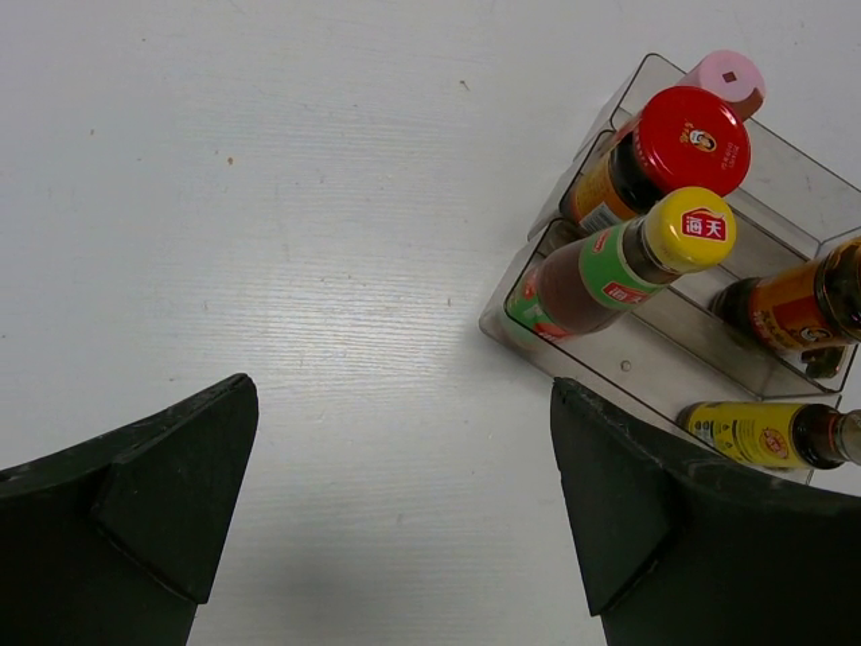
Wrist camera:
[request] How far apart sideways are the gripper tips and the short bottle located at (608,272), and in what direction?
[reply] 9.1 cm right
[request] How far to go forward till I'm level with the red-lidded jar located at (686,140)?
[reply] 17.0 cm
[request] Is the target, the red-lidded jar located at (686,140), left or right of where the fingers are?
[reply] right
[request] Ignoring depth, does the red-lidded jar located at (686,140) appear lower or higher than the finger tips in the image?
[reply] higher
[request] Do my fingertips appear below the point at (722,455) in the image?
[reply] no
